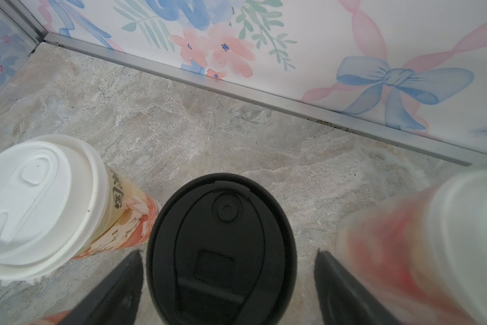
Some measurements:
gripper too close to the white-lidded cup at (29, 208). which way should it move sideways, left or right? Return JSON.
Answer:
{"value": "right"}
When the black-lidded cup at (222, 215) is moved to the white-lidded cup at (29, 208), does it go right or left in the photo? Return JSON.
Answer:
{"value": "left"}
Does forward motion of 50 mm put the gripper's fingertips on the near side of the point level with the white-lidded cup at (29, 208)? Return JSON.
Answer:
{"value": false}
